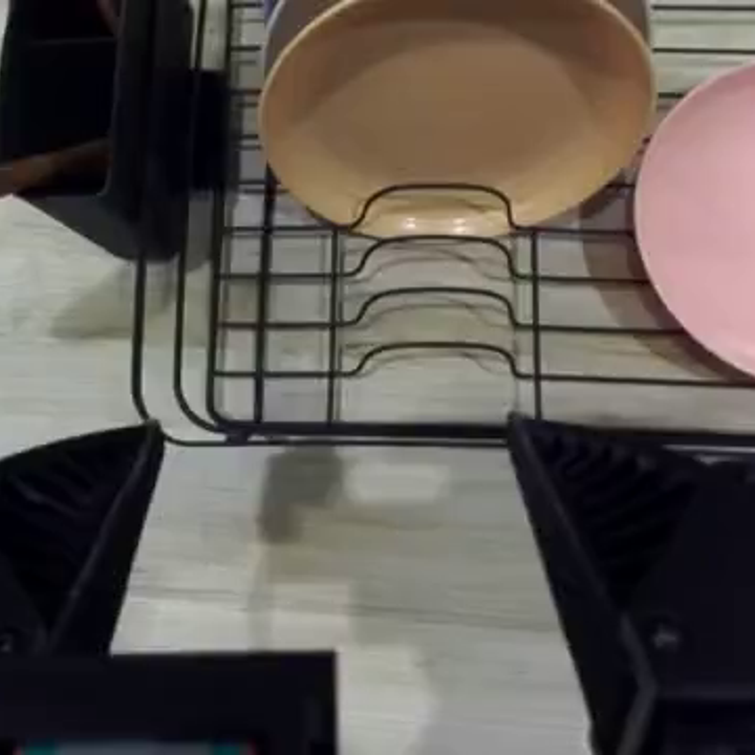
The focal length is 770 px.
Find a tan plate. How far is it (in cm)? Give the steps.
Location: (479, 93)
Edges: (261, 118), (651, 118)
Size in the image = 651 − 261 = 390 px
Real size ≈ 17.6 cm
Depth = focal length × real size / size in the image = 770 × 17.6 / 390 = 34.7 cm
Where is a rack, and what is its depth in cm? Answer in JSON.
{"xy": [340, 338], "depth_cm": 43.0}
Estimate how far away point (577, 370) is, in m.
0.42
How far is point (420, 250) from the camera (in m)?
0.44
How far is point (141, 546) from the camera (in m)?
0.41
